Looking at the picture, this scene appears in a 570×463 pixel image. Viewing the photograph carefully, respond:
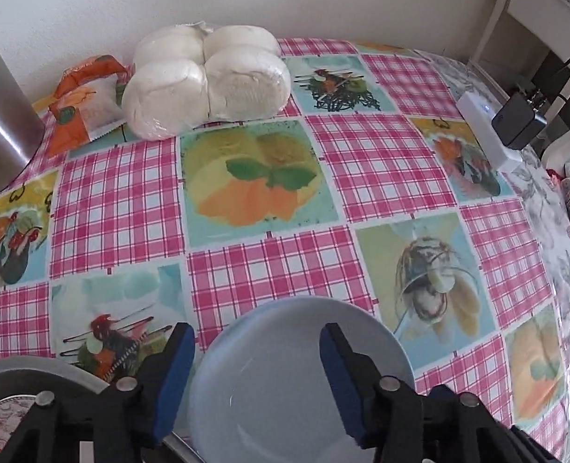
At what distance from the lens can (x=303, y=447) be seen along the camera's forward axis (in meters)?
0.125

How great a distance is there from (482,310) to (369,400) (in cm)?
19.9

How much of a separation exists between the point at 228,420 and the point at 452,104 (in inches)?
17.34

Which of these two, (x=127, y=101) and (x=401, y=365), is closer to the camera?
(x=401, y=365)

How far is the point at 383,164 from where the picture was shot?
0.250 meters

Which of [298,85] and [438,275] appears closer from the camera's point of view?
[438,275]

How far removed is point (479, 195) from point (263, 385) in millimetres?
277

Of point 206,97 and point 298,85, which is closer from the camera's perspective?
point 206,97

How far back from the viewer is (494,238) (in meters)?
0.234

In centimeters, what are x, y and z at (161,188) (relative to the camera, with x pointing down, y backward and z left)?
(-3.6, -21.5, 9.9)

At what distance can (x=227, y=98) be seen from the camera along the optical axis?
0.728 ft

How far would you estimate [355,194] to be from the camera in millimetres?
231

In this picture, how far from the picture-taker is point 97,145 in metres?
0.233

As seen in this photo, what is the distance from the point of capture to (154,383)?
0.240ft

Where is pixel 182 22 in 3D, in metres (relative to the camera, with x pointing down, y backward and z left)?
(-0.302, -0.306, 0.133)

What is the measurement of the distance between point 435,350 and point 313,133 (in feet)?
0.699

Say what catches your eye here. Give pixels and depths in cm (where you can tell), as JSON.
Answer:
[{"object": "grey metal basin", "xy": [23, 367], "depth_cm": 9.4}, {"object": "charger", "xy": [489, 123]}, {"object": "floral plate", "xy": [0, 411]}, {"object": "white bowl", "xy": [284, 411], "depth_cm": 13.4}, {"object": "orange packet", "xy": [84, 99], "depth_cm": 20.8}]

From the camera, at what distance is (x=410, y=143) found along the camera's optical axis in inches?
10.58
